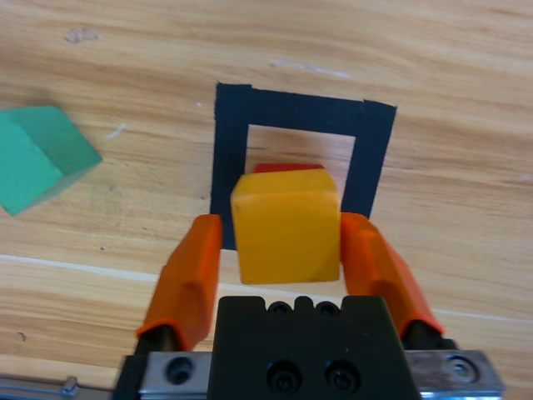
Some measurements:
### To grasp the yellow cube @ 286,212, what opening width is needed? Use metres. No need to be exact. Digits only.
0.04

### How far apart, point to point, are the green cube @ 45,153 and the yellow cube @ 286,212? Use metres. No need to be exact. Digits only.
0.13

